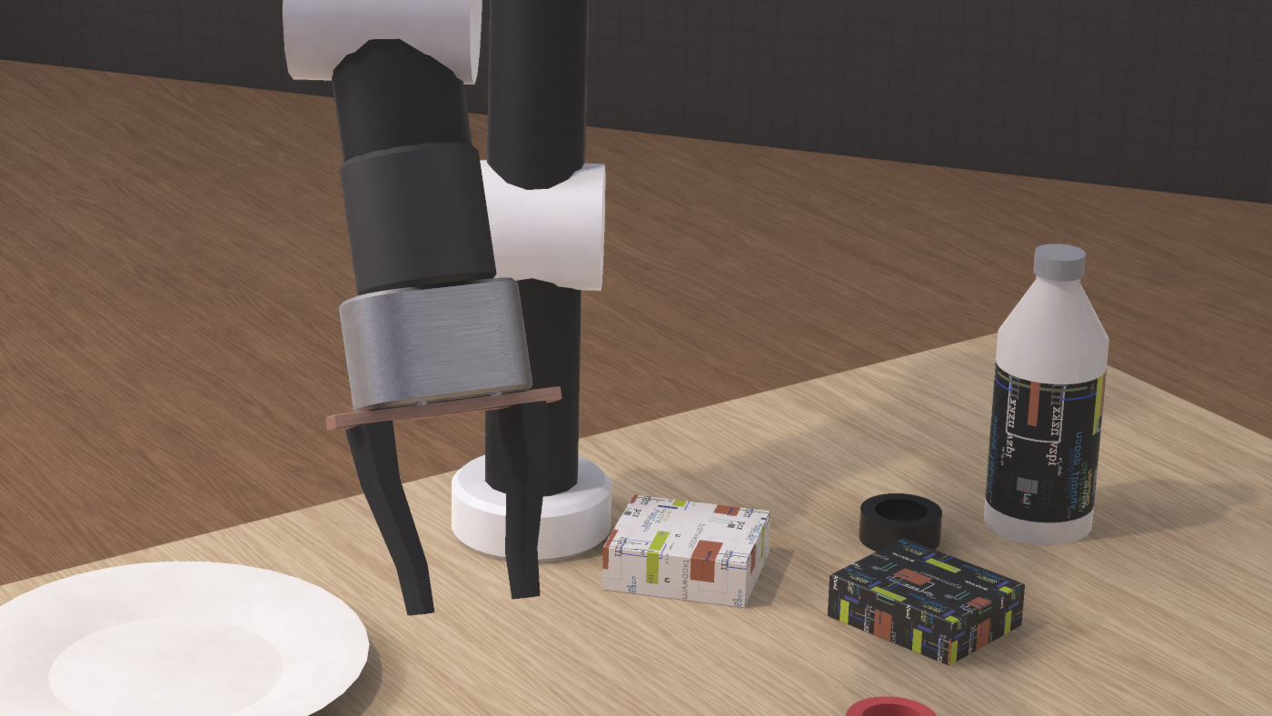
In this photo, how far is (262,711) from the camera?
150.2 centimetres

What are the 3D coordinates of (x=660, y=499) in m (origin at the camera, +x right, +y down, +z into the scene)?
(0.014, 0.085, 1.719)

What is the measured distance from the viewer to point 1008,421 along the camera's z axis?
172.3 cm

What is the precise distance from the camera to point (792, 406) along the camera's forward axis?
1.933m

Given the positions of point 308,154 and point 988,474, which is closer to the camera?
point 988,474

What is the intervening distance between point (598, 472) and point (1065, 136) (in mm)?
2841

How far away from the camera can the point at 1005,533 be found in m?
1.747

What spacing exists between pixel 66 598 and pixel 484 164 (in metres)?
0.343

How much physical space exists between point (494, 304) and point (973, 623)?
47.5cm

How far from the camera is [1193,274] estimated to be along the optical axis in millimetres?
4097

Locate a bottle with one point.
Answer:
(1047, 407)

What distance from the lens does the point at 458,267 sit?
4.006 ft

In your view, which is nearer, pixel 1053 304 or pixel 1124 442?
pixel 1053 304

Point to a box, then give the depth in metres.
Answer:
(926,601), 1.604 metres

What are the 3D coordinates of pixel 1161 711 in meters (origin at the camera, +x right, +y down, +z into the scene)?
(0.284, 0.191, 1.548)

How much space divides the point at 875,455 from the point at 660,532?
0.769ft

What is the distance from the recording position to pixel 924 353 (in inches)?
79.94

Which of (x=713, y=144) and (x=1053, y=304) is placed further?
(x=713, y=144)

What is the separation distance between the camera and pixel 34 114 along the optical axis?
467.9cm
